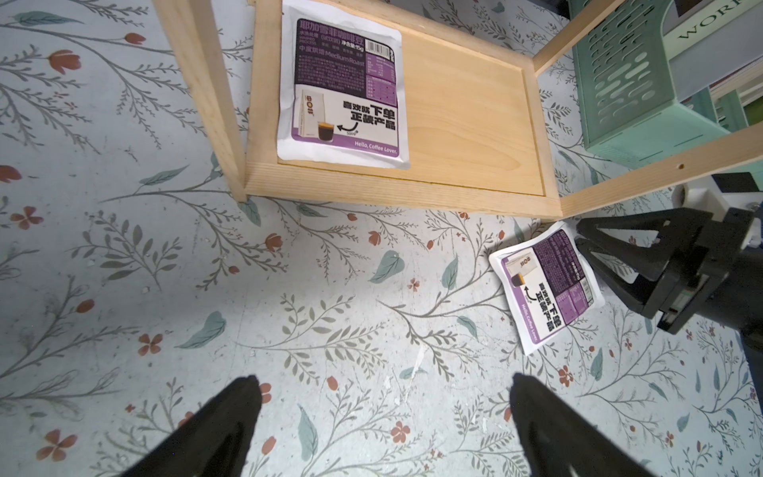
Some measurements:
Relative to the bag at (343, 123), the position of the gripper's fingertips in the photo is lower.
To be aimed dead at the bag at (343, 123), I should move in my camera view up.
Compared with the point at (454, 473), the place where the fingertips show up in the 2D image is higher.
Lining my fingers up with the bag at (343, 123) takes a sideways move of 2.7 cm to the left.
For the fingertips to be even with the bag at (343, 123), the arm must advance 14.6 cm.
